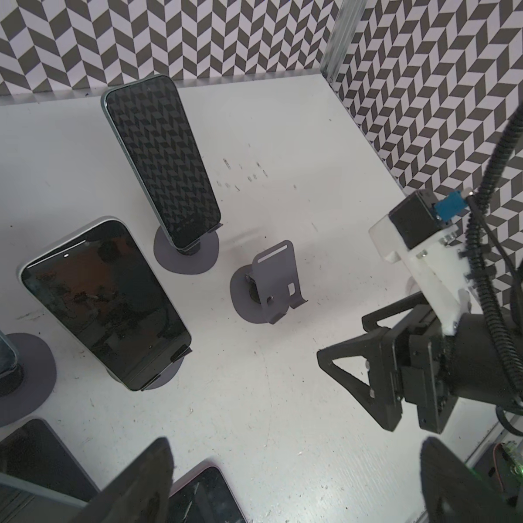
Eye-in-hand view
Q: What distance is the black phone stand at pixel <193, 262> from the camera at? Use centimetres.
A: Around 40 cm.
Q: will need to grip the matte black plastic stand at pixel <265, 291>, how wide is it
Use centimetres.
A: Around 10 cm.
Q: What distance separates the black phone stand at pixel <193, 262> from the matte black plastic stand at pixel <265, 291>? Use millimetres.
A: Around 121 mm.
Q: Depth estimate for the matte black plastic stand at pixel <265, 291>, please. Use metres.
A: Around 0.34 m.
